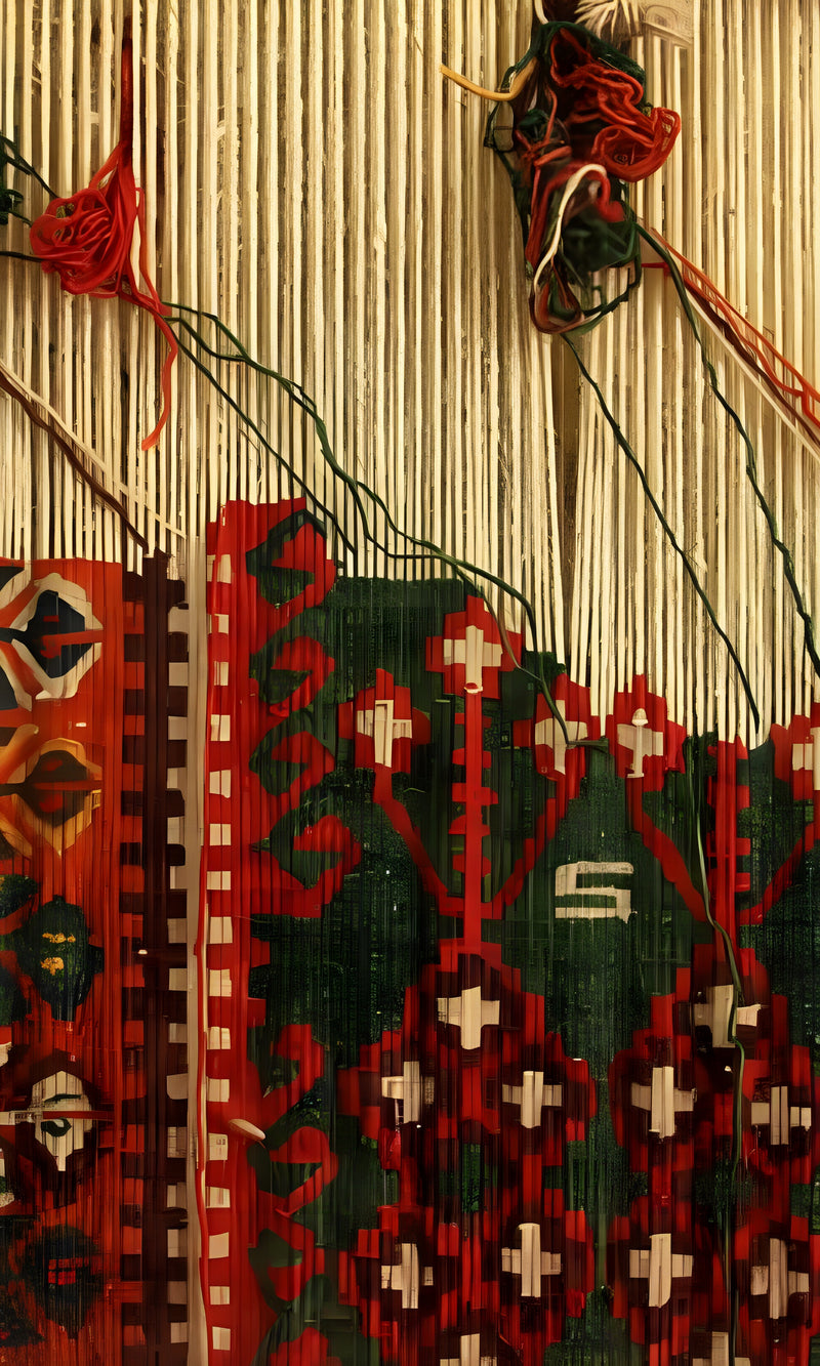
**Question:** how wide would u say the red yarn knot at (107, 238) is
(Unit: centimetres)
**Answer:** Looks like 5.7 centimetres.

**Question:** Could you tell me how long the red yarn knot at (107, 238) is in the real world, in centimetres?
**Answer:** Approximately 20.7 centimetres.

**Question:** How long is the dark green cord at (667, 529) from one end to the other, in centimetres?
**Answer:** close to 23.2 centimetres

**Question:** i need the depth for the green cord at (356, 487)
(Unit: centimetres)
**Answer:** The green cord at (356, 487) sits about 55.8 centimetres away.

